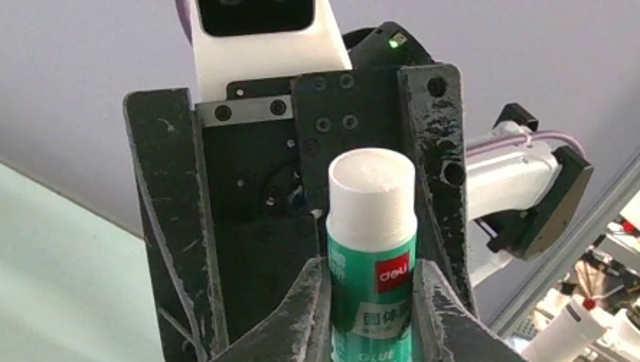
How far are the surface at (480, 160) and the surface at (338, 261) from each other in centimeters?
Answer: 30.4
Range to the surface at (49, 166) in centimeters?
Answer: 92.9
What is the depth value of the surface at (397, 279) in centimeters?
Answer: 12.5
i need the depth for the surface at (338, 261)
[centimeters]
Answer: 12.7
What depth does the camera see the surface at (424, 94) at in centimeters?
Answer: 22.0
